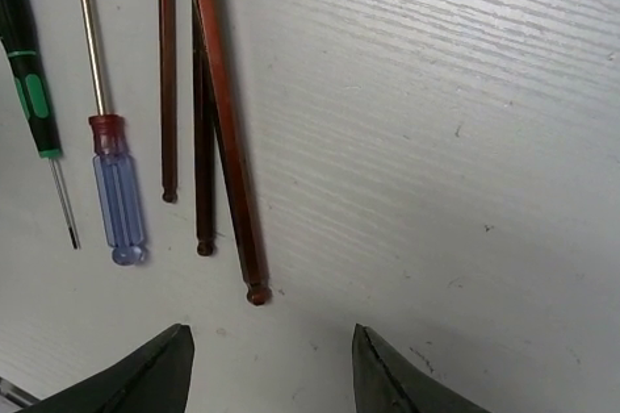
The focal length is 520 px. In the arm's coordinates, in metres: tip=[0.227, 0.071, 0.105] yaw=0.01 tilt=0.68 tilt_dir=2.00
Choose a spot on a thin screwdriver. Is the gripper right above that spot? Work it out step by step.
Thin screwdriver: pixel (34, 104)
Spot straight below the gripper: (344, 263)
Error right in the image ≈ -0.157 m
Error up in the image ≈ 0.071 m
Image right, in the arm's axes = (cos(yaw), sin(yaw)) = (cos(0.01), sin(0.01)) = (1.000, 0.010)
Image up, in the arm's axes = (-sin(yaw), cos(yaw)) = (-0.010, 1.000)
Move = error right · image right + error up · image up = -0.157 · (1.000, 0.010) + 0.071 · (-0.010, 1.000) = (-0.158, 0.069) m
Target = tip + move = (0.227, 0.071) + (-0.158, 0.069) = (0.069, 0.140) m
Length of the move = √((-0.158)² + 0.069²) = 0.172 m
Lined up (within 0.02 m)? 0.172 ≥ 0.02, so no
